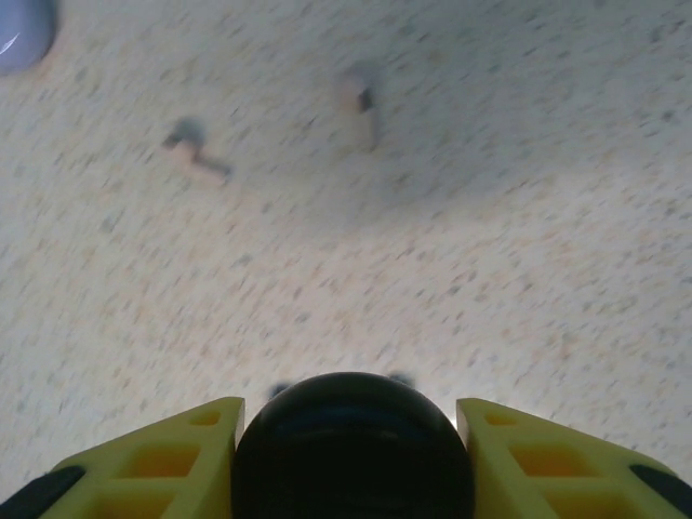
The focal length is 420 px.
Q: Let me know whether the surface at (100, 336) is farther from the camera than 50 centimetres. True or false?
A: false
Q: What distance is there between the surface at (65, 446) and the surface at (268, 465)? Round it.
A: 22 centimetres
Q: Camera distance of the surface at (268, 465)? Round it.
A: 7 centimetres
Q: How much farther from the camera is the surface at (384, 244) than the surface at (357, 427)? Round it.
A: 12 centimetres
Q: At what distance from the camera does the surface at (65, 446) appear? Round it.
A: 23 centimetres
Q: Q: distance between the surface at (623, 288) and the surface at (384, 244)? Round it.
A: 10 centimetres
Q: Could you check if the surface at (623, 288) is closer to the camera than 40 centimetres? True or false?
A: true
